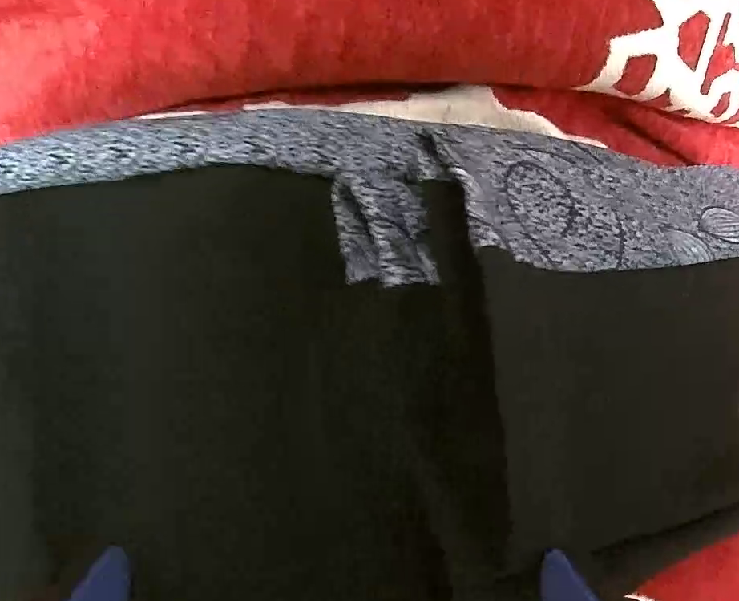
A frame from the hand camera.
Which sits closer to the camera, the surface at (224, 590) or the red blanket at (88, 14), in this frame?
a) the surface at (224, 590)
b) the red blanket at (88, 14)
a

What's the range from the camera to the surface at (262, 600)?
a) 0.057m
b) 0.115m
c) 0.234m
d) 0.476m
b

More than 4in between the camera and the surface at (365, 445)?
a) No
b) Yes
b

